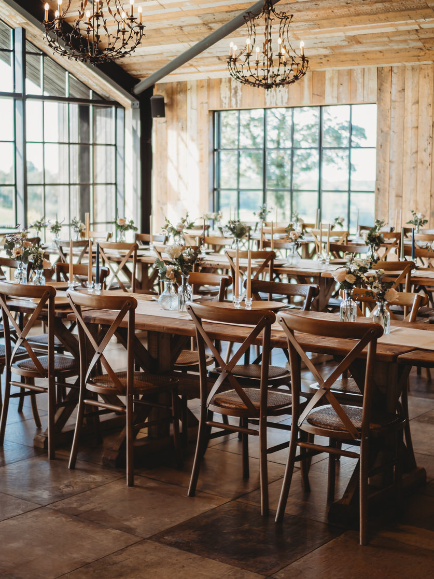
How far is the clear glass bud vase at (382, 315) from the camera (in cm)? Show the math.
Opposite edges: (384, 301), (384, 333)
Physical span ≈ 17.5 cm
Span in the image = 333 - 301 = 32 px
Focal length ≈ 820 px
Depth = focal length · physical span / span in the image = 820 · 17.5 / 32 = 448.4 cm
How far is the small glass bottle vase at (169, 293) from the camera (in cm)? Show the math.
Opposite edges: (168, 280), (168, 310)
Physical span ≈ 19.3 cm
Span in the image = 310 - 280 = 30 px
Depth = focal length · physical span / span in the image = 820 · 19.3 / 30 = 527.5 cm
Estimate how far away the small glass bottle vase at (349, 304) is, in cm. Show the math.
Opposite edges: (351, 287), (350, 321)
Physical span ≈ 18.8 cm
Span in the image = √((351 - 350)² + (321 - 287)²) = 34 px
Depth = focal length · physical span / span in the image = 820 · 18.8 / 34 = 453.4 cm
